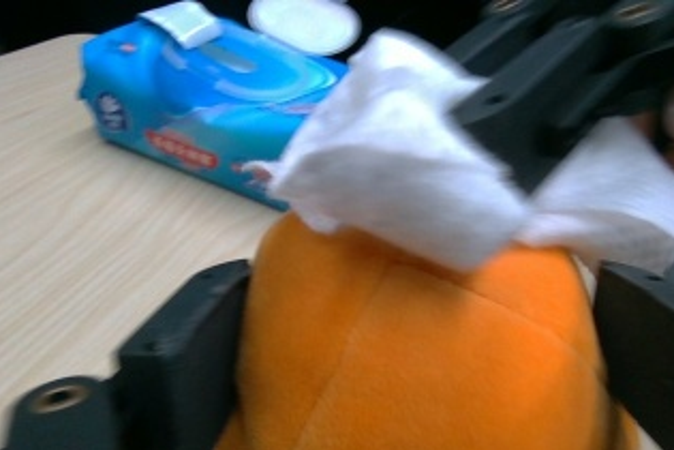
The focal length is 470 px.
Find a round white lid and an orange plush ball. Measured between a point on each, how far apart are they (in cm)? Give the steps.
Round white lid: at (302, 22), depth ≈ 36.3 cm
Orange plush ball: at (409, 427), depth ≈ 6.6 cm
Difference across the image ≈ 21.9 cm
Depth difference = 36.3 − 6.6 = 29.7 cm
Distance = √(difference across the image² + depth difference²) = √(21.9² + 29.7²) = 36.9 cm
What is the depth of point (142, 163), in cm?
32.7
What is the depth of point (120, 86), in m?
0.30
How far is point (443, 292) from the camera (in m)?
0.07
